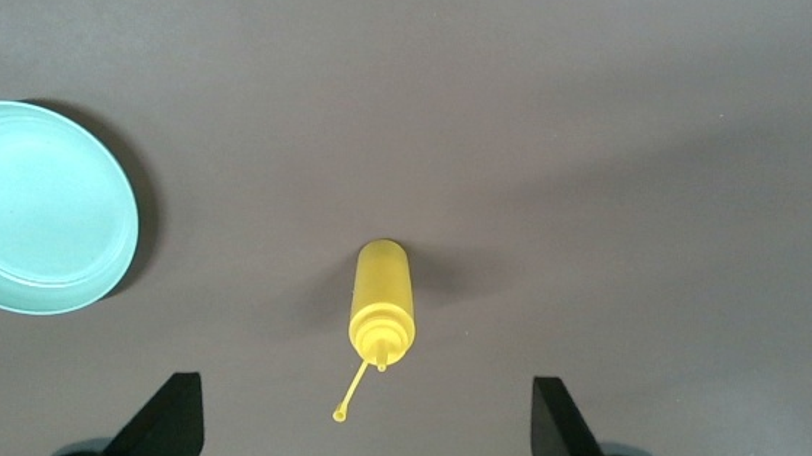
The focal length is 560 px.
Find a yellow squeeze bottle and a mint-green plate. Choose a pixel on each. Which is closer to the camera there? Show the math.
Yellow squeeze bottle: at (381, 330), depth ≈ 39.2 cm
Mint-green plate: at (38, 209), depth ≈ 51.0 cm
Compare the depths: 39.2 < 51.0
Closer: yellow squeeze bottle
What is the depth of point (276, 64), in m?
0.49
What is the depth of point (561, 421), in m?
0.12
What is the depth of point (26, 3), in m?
0.47
